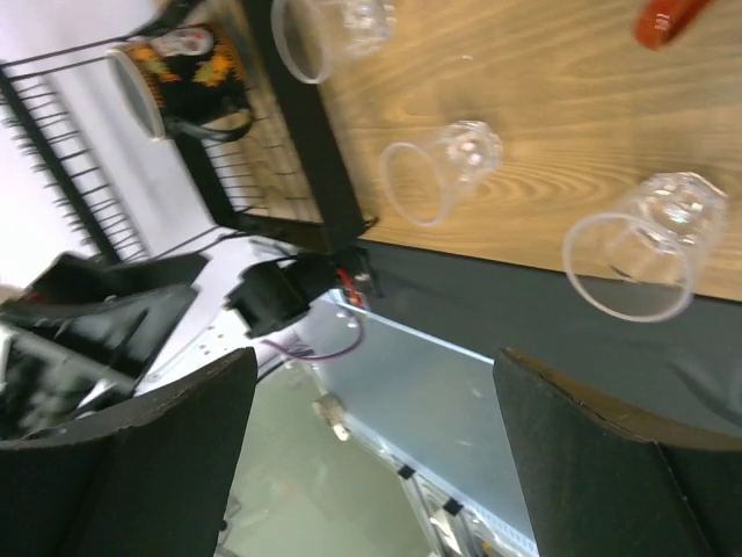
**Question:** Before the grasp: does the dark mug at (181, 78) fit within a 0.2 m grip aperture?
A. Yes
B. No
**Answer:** A. Yes

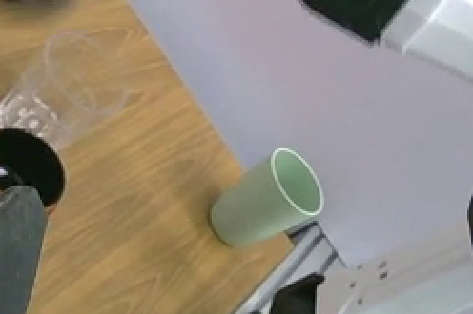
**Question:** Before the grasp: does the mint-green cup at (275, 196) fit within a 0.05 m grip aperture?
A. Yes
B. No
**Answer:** B. No

